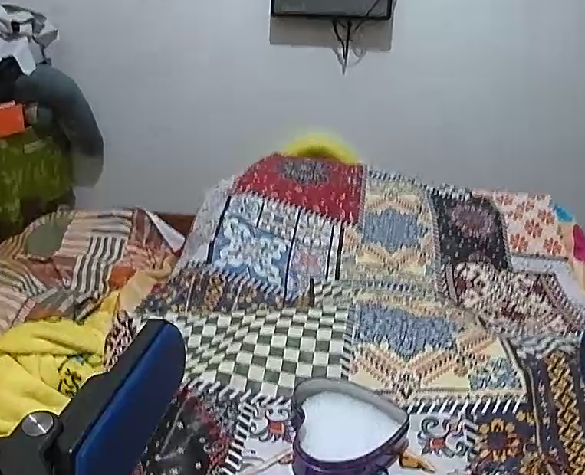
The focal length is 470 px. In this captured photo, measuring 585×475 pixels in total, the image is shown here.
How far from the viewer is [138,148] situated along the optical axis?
1.75 meters

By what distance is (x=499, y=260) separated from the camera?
0.80 meters

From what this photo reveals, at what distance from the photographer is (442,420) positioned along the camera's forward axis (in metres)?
0.39

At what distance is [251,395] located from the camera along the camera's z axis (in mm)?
429

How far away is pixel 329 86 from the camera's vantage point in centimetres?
155.8

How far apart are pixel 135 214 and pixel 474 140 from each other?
1150mm

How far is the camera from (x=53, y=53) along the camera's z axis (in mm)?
1647

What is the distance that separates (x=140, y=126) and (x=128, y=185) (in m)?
0.25

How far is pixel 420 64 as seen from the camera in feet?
4.84

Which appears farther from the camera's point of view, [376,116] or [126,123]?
[126,123]

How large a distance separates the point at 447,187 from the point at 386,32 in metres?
0.74

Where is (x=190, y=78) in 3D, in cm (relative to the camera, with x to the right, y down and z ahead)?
(-38.6, -56.2, 161.8)

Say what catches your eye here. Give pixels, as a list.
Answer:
- patchwork bedspread [427, 310]

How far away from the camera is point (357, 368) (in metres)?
0.45

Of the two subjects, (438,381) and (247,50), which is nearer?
(438,381)

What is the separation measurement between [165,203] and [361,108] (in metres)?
0.85

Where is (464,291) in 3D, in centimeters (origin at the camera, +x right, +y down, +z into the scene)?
(28.0, 9.3, 73.9)

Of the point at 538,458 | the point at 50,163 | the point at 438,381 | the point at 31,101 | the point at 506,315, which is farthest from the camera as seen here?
the point at 50,163
